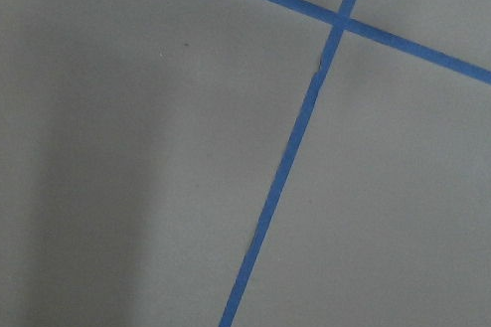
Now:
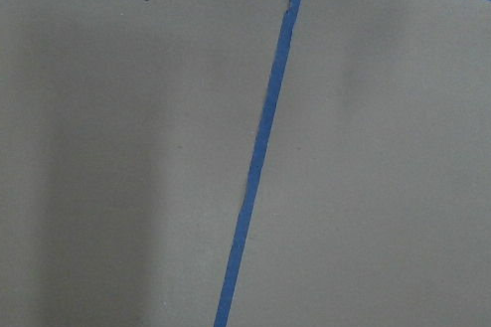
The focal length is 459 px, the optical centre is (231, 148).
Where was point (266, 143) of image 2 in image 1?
[280, 193]
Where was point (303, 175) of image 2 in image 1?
[310, 227]
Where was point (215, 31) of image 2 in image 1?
[246, 82]
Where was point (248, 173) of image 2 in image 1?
[259, 218]
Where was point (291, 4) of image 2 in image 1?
[321, 67]
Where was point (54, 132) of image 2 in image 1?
[79, 156]
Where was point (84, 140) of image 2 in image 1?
[108, 167]
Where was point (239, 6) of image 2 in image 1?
[272, 62]
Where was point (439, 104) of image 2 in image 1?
[444, 178]
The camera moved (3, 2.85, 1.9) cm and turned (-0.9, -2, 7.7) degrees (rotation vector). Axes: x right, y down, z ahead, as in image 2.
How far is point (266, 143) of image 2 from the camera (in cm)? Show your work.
Match in image 1: (280, 193)
Lens distortion: small
Corrected for the turn = (280, 193) rotated by (0.9, 2, -7.7) degrees = (301, 178)
Parallax in x = 301 − 266 = 35 px
Pixels from centre = 301 − 231 = 70 px
Depth = (focal length × move right − pixels from centre × move ahead) / parallax = (459 × 3 − 70 × 1.9) / 35 = (1377 − 133) / 35 = 1244 / 35 = 35.5 cm
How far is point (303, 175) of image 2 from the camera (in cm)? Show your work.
Match in image 1: (310, 227)
Lens distortion: small
Corrected for the turn = (310, 227) rotated by (0.9, 2, -7.7) degrees = (336, 208)
Parallax in x = 336 − 303 = 33 px
Pixels from centre = 336 − 231 = 105 px
Depth = (focal length × move right − pixels from centre × move ahead) / parallax = (459 × 3 − 105 × 1.9) / 33 = (1377 − 199.5) / 33 = 1177.5 / 33 = 35.7 cm
